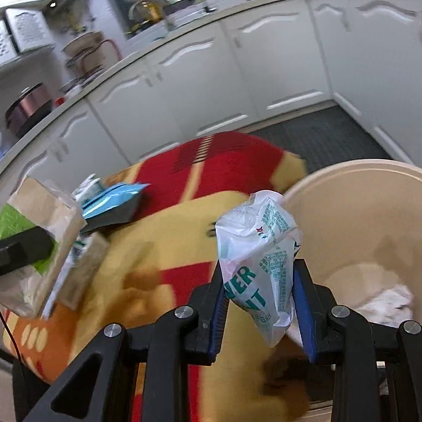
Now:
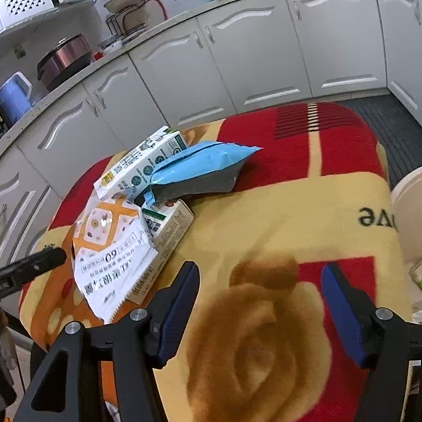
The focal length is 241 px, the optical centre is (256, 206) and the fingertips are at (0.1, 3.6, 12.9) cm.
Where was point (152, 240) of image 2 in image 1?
[76, 262]
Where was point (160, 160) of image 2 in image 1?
[87, 202]
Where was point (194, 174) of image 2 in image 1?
[100, 211]
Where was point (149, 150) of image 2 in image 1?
[79, 195]
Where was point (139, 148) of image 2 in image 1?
[73, 194]
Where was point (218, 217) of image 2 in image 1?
[122, 241]
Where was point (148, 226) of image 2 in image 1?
[74, 252]
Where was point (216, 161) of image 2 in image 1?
[114, 200]
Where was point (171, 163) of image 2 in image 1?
[90, 204]
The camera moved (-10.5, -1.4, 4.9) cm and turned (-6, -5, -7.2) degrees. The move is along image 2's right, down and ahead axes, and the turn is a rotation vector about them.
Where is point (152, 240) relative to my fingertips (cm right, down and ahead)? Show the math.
Same point in image 1: (76, 262)
Lens distortion: too large to triangulate
Depth by eye ≈ 17.5 cm
Right of the camera ≈ -8.1 cm
Down from the camera ≈ 2.7 cm
Offset = (right, down, depth) − fingertips = (-8.1, 2.7, 17.5) − (0.1, 3.6, 12.9) = (-8.2, -0.9, 4.6) cm
Would closing now pinch that exact spot? no
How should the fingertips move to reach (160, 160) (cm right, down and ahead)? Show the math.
Same point in image 1: (87, 202)
Lens distortion: too large to triangulate
Depth by eye ≈ 24.5 cm
Right of the camera ≈ -10.5 cm
Down from the camera ≈ -5.0 cm
Offset = (right, down, depth) − fingertips = (-10.5, -5.0, 24.5) − (0.1, 3.6, 12.9) = (-10.6, -8.6, 11.6) cm
Would closing now pinch that exact spot? no
